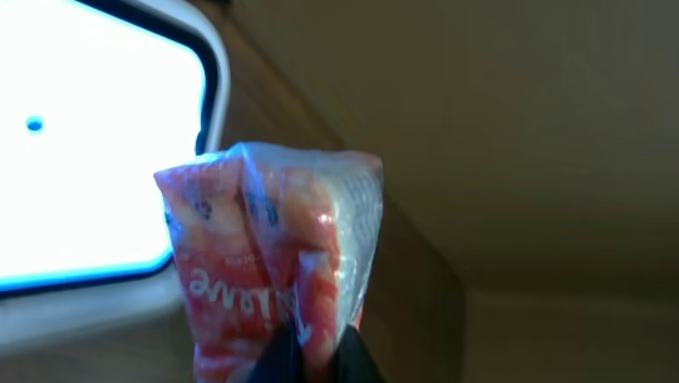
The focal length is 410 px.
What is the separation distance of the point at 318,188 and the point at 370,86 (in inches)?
9.63

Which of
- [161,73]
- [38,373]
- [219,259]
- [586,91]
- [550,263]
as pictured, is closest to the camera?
[219,259]

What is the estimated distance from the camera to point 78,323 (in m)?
0.119

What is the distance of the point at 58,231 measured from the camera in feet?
0.352

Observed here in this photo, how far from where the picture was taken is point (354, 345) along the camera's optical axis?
80 mm

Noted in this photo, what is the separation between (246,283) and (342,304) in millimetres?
26

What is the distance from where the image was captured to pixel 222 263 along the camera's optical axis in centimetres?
9.7

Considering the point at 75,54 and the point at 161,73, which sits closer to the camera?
the point at 75,54

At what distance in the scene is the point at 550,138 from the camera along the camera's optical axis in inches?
13.06

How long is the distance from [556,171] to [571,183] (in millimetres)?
28

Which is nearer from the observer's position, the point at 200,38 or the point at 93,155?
the point at 93,155

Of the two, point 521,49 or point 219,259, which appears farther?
point 521,49

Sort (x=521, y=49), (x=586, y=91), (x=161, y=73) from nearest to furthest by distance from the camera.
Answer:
(x=161, y=73), (x=521, y=49), (x=586, y=91)

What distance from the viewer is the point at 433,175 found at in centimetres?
41.6

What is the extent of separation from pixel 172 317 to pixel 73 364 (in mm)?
53

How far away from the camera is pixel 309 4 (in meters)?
0.253

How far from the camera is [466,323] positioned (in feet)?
2.299

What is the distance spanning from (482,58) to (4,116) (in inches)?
10.08

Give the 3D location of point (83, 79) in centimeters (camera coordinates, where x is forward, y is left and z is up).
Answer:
(10.4, 6.8, 3.0)

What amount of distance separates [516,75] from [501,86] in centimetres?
1.3

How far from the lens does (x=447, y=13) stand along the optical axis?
0.242 m

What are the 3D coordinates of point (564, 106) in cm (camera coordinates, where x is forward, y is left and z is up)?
(29.5, -15.8, 6.0)

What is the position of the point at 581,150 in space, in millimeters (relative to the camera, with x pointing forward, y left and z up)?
(338, -195, 33)
